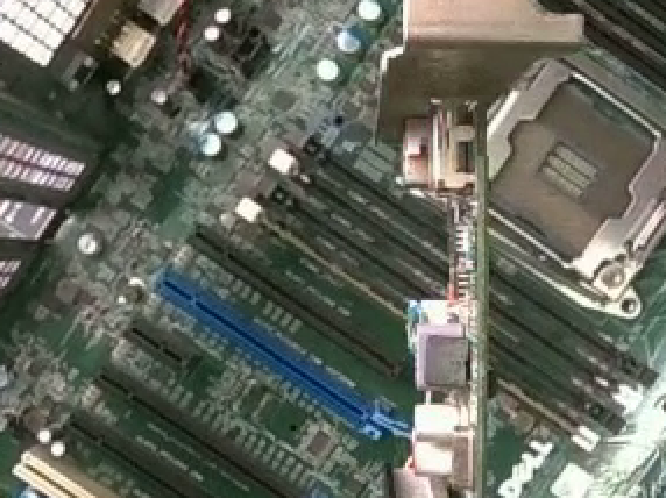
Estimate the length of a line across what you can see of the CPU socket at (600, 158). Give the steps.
True size ≈ 7.4 cm
Edges: (531, 264), (643, 95)
Size in pixels = √((643 - 531)² + (264 - 95)²) = 203 px
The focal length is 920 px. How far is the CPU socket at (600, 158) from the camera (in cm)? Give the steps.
Distance from the camera = focal length · true size / size in pixels = 920 · 7.4 / 203 = 33.5 cm
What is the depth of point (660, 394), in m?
0.34
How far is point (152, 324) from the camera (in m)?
0.34
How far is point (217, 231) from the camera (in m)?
0.33
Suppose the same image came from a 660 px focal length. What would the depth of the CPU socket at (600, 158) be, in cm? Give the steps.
Distance from the camera = focal length · true size / size in pixels = 660 · 7.4 / 203 = 24.1 cm
